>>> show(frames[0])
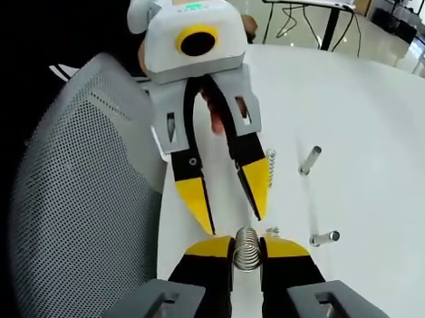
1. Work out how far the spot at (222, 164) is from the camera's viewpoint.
about 10.8 inches
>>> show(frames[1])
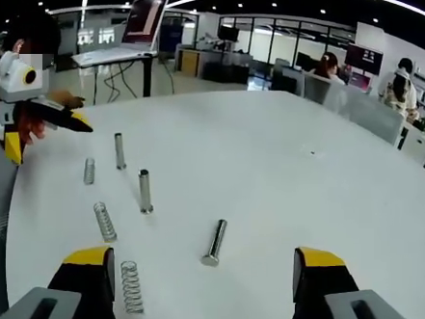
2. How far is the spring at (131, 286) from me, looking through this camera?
about 6.1 inches
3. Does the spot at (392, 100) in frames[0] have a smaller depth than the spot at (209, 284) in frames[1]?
nope
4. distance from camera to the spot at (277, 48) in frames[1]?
about 182.4 inches
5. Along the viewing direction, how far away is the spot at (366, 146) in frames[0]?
about 10.0 inches
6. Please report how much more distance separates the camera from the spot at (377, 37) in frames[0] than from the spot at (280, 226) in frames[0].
about 68.8 inches
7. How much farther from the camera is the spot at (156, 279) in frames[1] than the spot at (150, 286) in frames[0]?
4.3 inches
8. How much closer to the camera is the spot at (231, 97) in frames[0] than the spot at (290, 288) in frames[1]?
1.0 inches
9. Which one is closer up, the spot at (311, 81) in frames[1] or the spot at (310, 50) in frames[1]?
the spot at (311, 81) in frames[1]
